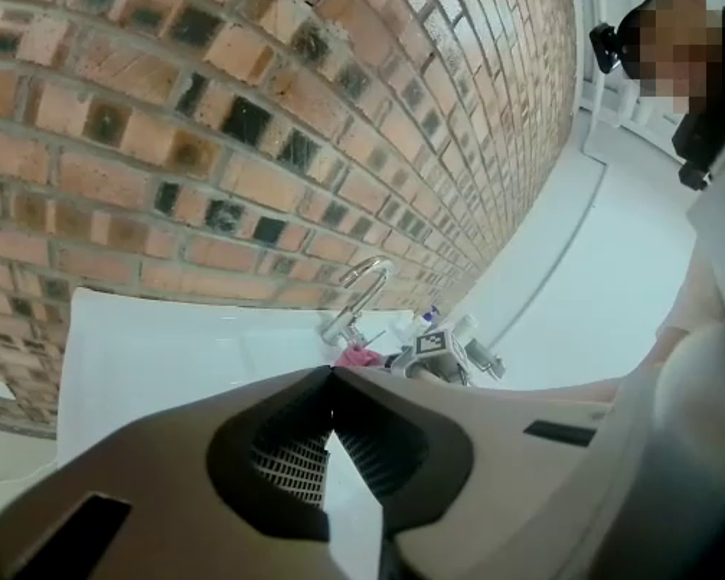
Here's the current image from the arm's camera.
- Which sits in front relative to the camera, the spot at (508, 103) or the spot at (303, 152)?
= spot at (303, 152)
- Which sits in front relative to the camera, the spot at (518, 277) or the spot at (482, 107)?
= spot at (482, 107)
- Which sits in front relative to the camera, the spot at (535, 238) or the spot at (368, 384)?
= spot at (368, 384)
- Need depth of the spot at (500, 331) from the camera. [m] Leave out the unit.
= 1.510
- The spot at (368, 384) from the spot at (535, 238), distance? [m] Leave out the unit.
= 1.883
